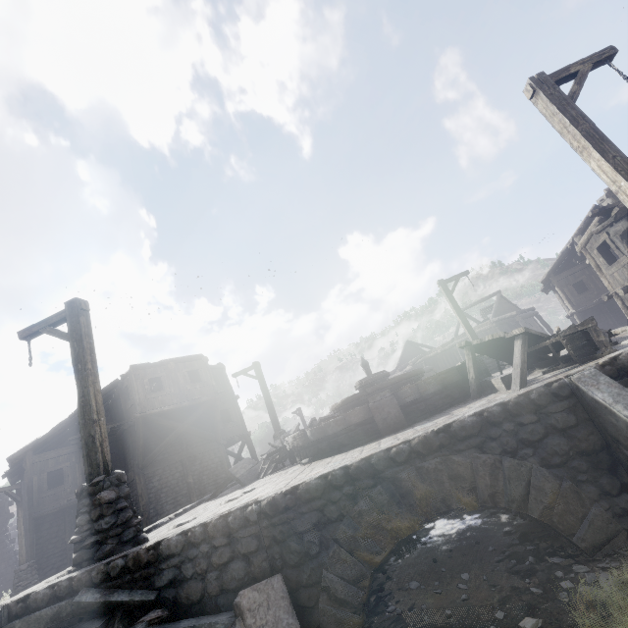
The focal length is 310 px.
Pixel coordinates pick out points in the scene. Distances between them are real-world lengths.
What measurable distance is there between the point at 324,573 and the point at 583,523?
2.78 m

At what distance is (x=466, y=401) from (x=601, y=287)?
2520cm

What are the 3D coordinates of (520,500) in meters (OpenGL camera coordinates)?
(2.22, -2.01, -3.37)

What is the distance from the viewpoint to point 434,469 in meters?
3.61

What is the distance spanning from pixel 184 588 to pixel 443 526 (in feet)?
12.9

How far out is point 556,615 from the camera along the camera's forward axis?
2670 mm

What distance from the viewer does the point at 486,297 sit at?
3541 centimetres

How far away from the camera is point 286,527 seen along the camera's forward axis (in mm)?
3770

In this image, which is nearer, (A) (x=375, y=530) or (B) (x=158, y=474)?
(A) (x=375, y=530)

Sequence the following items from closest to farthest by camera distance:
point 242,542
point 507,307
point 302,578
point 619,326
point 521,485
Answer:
point 521,485, point 302,578, point 242,542, point 619,326, point 507,307

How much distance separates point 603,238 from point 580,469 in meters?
15.1

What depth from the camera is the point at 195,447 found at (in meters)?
20.3

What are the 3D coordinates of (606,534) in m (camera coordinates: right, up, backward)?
(2.95, -2.22, -3.16)

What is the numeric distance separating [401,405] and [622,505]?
3.72m

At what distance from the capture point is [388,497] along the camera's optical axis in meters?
3.63

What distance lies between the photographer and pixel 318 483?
3828 millimetres

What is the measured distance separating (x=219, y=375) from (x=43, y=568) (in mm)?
13845

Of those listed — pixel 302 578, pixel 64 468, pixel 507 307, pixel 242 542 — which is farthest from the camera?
pixel 507 307

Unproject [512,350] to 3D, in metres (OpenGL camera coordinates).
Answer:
(4.21, -0.78, -6.66)

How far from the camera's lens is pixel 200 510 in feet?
22.7

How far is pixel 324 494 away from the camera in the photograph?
3.78 metres

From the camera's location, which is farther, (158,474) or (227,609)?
(158,474)
